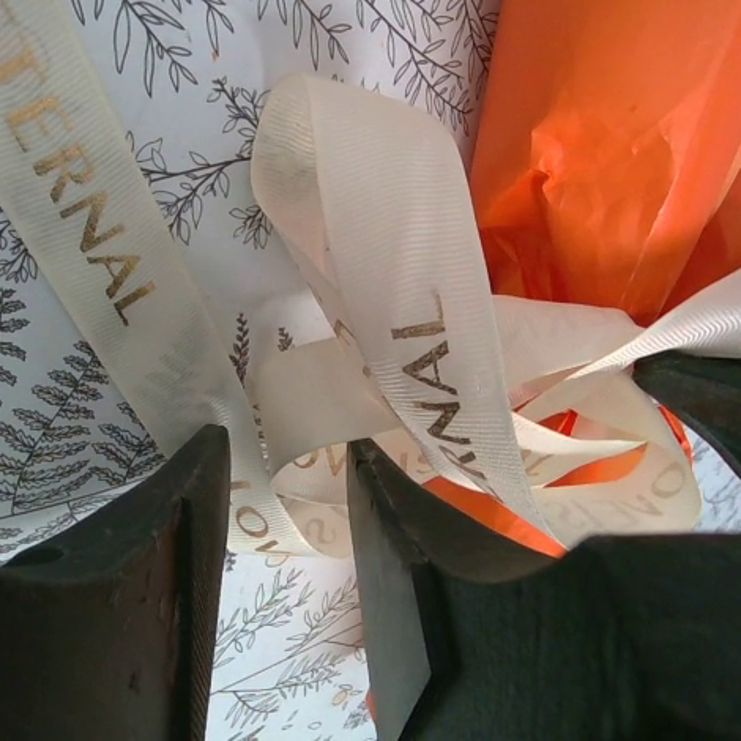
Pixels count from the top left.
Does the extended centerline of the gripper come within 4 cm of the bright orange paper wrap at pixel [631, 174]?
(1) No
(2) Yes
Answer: 1
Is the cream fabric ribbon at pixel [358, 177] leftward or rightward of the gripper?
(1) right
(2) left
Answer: 1
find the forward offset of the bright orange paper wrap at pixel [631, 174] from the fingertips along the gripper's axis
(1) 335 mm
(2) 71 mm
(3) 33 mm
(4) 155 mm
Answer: 3
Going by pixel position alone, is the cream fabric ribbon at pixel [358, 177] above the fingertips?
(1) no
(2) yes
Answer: 2
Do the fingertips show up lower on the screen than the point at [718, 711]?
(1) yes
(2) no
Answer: 2
